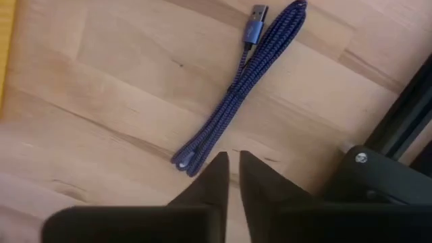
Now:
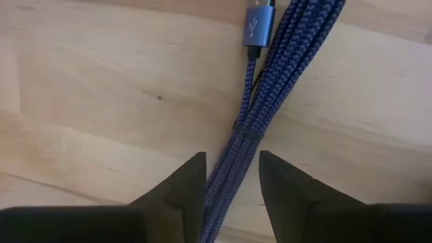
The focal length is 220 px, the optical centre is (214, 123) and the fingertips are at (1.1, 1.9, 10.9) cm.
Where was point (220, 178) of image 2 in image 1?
[215, 120]
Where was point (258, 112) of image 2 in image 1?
[245, 82]
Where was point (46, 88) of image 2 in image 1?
[101, 43]
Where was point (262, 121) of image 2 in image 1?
[246, 87]
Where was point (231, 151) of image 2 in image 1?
[225, 103]
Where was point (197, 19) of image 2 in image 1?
[215, 20]
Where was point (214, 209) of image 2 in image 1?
[204, 145]
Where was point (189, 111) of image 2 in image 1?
[198, 77]
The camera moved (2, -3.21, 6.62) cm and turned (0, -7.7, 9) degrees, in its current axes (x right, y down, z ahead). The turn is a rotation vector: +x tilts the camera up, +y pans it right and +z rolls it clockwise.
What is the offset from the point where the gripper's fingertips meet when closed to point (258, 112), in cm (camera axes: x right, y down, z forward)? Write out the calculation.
Same point in image 1: (245, 82)
Lens distortion: small
Without the rotation = (245, 82) rotated by (0, 7.7, -9) degrees = (269, 74)
Disparity in y = 74 - 112 = -38 px
Pixels from centre = 74 - 123 = -49 px
Depth = (focal length × move down - pixels from centre × move ahead) / disparity = (220 × (-3.21) - (-49) × 6.62) / (-38) = (-706.2 - (-324.38)) / (-38) = -381.82 / (-38) = 10.0 cm
Right of the camera = (x - centre x) × depth / focal length = (258 - 214) × 10.0 / 220 = 2.0 cm
Down from the camera = (y - centre y) × depth / focal length = (112 - 123) × 10.0 / 220 = -0.5 cm
Offset = (right, down, depth) - fingertips = (2.0, -0.5, 10.0) - (1.1, 1.9, 10.9) = (0.9, -2.4, -0.9) cm
Would closing now pinch that exact spot? no
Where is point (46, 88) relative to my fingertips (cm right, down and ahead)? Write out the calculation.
Same point in image 1: (101, 43)
Lens distortion: small
Without the rotation = (101, 43) rotated by (0, 7.7, -9) degrees = (126, 63)
Disparity in x = 126 - 46 = 80 px
Pixels from centre = 126 - 214 = -88 px
Depth = (focal length × move right - pixels from centre × move ahead) / disparity = (220 × 2 - (-88) × 6.62) / 80 = (440 - (-582.56)) / 80 = 1022.56 / 80 = 12.8 cm
Right of the camera = (x - centre x) × depth / focal length = (46 - 214) × 12.8 / 220 = -9.8 cm
Down from the camera = (y - centre y) × depth / focal length = (88 - 123) × 12.8 / 220 = -2.0 cm
Offset = (right, down, depth) - fingertips = (-9.8, -2.0, 12.8) - (1.1, 1.9, 10.9) = (-10.9, -3.9, 1.9) cm
Would closing now pinch that exact spot? no
